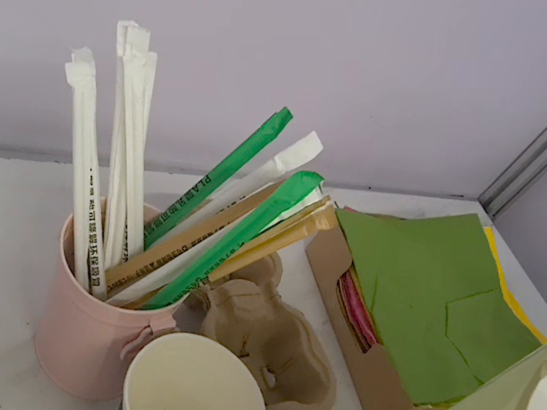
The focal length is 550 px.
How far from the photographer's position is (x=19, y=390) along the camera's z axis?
36.5 centimetres

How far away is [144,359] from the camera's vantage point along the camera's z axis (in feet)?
1.02

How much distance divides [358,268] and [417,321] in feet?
0.24

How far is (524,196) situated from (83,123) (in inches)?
29.24

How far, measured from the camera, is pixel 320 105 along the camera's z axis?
661 millimetres

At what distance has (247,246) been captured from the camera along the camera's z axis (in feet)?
1.07

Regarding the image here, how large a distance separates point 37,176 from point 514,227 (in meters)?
0.71

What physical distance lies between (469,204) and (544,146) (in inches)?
4.67

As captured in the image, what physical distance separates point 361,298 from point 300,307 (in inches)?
2.42

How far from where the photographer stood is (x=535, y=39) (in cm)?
71.5

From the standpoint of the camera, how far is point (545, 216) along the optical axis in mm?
869

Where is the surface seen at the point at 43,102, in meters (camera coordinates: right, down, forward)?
(-0.227, -0.093, 0.521)

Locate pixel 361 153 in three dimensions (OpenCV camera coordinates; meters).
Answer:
(0.103, -0.057, 0.753)

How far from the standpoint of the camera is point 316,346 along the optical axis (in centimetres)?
46.0

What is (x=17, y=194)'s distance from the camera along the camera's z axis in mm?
482

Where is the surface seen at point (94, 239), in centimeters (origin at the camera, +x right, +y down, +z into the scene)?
(-12.3, 2.2, 35.9)

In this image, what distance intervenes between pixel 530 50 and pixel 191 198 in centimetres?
51.8

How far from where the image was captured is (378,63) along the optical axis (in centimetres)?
65.1
